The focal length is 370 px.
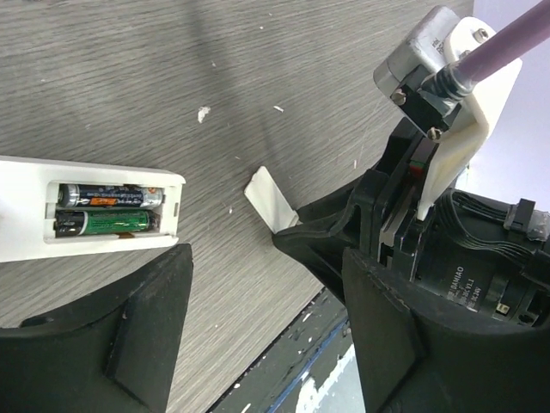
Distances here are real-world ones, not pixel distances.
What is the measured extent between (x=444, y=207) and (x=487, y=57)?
8.5 cm

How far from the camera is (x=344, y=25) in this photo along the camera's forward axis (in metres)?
0.289

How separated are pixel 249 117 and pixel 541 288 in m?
0.175

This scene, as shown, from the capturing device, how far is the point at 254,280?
26.8cm

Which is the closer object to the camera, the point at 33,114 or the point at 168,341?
the point at 168,341

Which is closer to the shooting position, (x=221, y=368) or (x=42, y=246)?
(x=42, y=246)

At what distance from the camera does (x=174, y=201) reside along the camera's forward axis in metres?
0.178

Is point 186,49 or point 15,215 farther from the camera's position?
point 186,49

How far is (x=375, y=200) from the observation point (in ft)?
0.542

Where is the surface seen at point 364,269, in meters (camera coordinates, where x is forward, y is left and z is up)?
(0.116, -0.028, -0.020)

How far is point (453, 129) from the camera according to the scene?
0.138 metres

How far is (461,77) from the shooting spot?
0.118m

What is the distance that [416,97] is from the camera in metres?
0.134

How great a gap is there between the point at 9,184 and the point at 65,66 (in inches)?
2.15

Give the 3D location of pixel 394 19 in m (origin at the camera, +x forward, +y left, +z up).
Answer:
(0.351, -0.113, 0.178)

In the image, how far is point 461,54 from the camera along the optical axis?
0.428 feet

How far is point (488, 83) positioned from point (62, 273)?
18.6 cm

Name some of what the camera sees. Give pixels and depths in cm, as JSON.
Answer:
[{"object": "wooden table", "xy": [80, 86], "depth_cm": 15.3}, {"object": "green wrap", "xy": [114, 222], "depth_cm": 15.5}]
